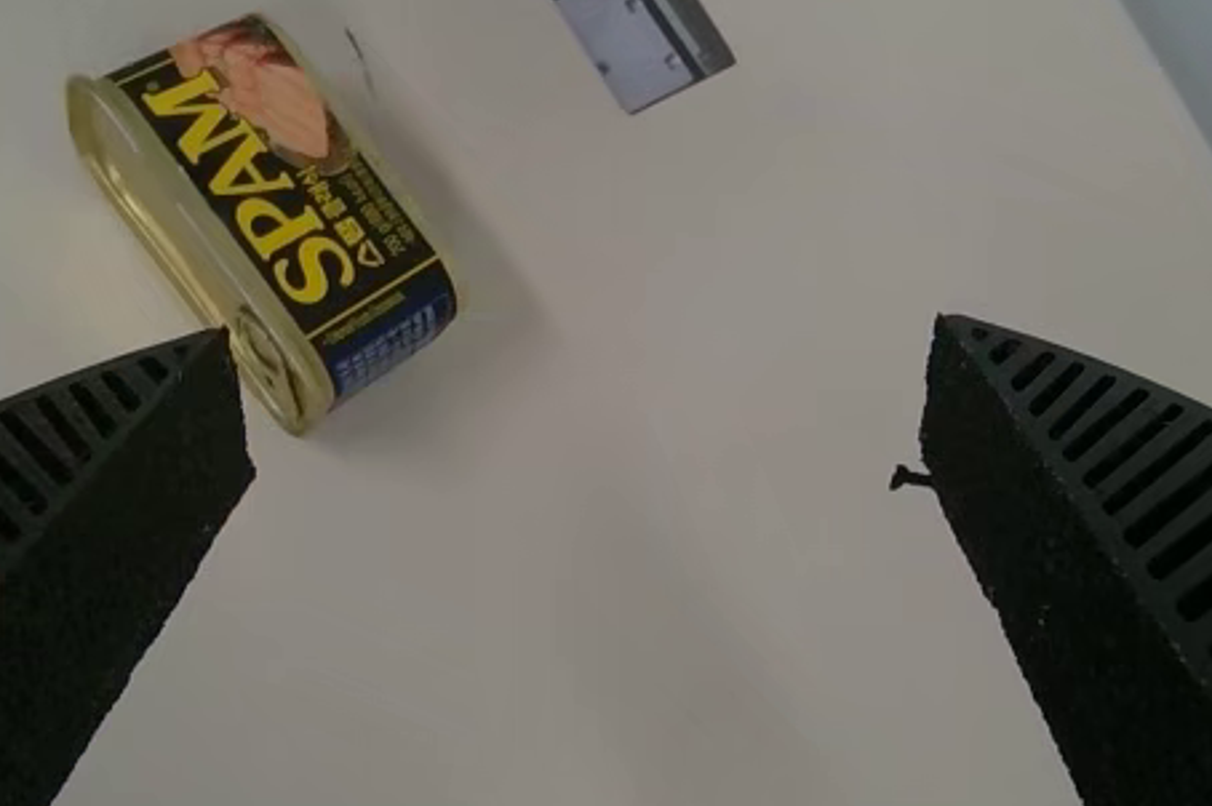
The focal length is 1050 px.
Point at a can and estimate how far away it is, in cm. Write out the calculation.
Position in the image: (276, 217)
Opposite edges: (152, 54), (387, 368)
Span in the image = √((387 - 152)² + (368 - 54)²) = 392 px
Actual span ≈ 9.5 cm
Depth = focal length · actual span / span in the image = 1050 · 9.5 / 392 = 25.4 cm
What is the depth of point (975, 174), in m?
0.41
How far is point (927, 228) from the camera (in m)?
0.40
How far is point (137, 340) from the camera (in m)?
0.28
